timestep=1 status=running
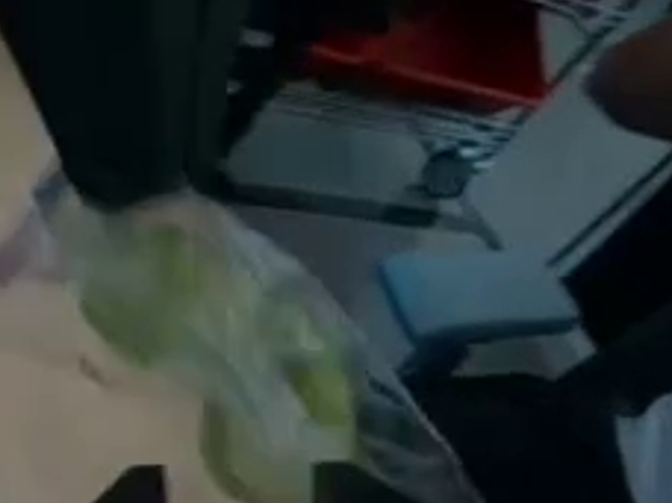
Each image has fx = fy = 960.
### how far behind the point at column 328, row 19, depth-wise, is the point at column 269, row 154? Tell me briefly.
1.44 m.

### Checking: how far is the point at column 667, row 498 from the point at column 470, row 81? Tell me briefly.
Straight line: 1.57 m.

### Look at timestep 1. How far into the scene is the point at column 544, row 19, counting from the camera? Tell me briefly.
I'd say 2.30 m.

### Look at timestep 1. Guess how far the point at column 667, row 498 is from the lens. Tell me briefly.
Approximately 0.75 m.

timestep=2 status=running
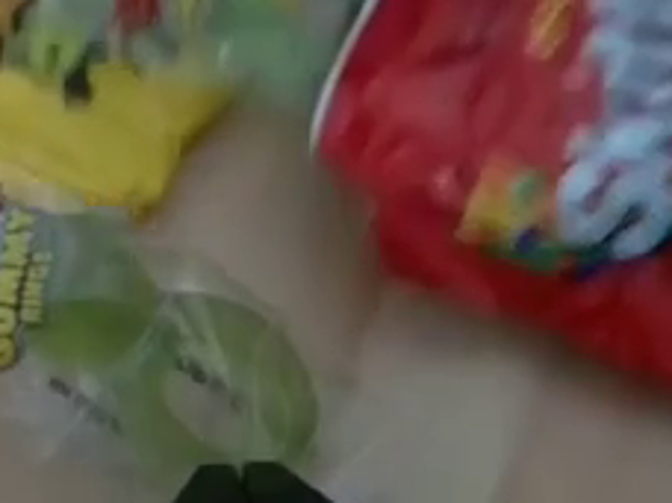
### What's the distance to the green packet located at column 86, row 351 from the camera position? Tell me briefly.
0.13 m, roughly.

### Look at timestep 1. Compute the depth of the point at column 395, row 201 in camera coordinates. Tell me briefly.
That's 2.43 m.

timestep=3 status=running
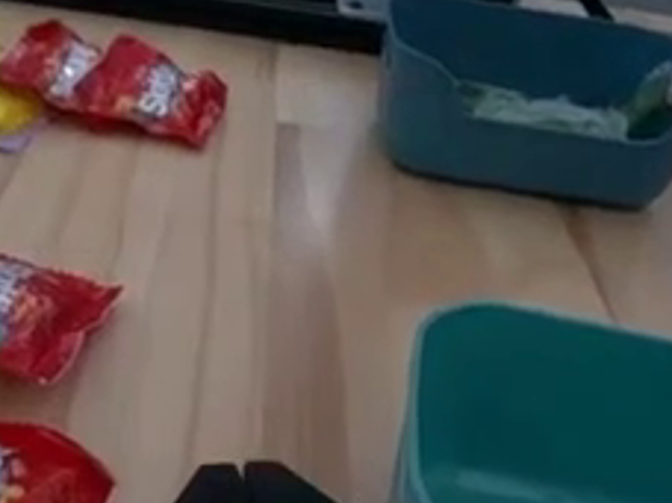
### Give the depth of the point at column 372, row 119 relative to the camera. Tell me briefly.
About 0.53 m.

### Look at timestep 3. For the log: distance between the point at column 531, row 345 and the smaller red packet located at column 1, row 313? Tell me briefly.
roughly 0.16 m

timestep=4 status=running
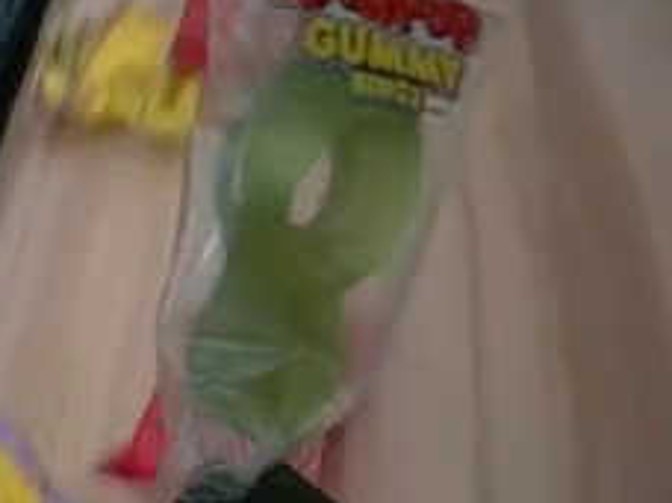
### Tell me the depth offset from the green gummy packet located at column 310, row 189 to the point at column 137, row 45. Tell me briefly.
About 0.32 m.

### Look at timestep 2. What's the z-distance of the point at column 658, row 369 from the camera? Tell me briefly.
Approximately 0.13 m.

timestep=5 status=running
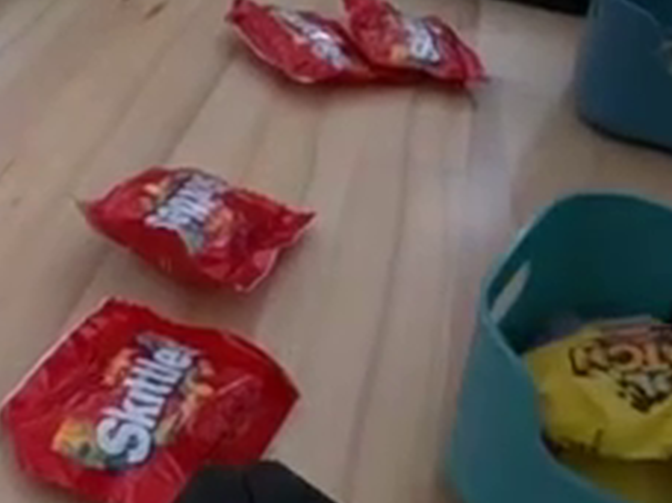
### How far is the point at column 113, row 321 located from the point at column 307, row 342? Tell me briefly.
My estimate is 0.06 m.

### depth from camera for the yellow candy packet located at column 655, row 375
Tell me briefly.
Around 0.26 m.

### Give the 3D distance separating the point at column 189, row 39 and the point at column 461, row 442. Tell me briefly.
Somewhere around 0.29 m.

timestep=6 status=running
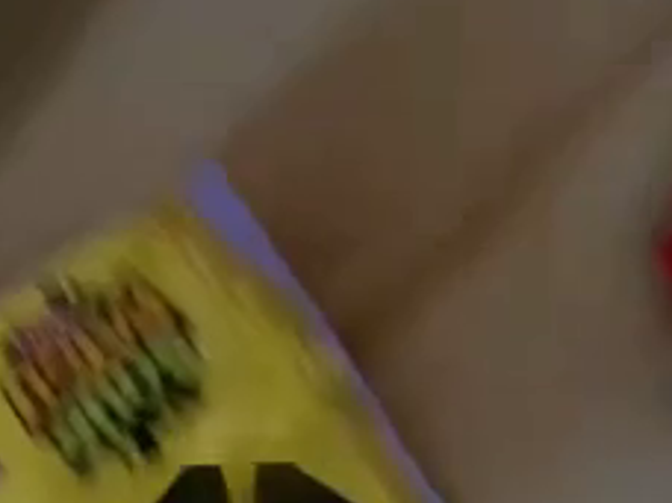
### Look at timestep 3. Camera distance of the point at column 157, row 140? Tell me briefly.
0.46 m from the camera.

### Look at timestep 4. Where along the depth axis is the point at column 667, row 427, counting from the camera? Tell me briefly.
Maybe 0.25 m.

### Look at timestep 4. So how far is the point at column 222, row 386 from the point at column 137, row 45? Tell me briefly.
It's about 0.35 m.

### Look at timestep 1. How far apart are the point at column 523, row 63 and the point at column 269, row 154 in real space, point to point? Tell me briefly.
The distance is about 0.61 m.

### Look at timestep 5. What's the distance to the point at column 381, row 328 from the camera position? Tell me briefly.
The point at column 381, row 328 sits about 0.32 m away.

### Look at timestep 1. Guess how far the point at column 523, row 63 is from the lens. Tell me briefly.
Roughly 2.32 m.

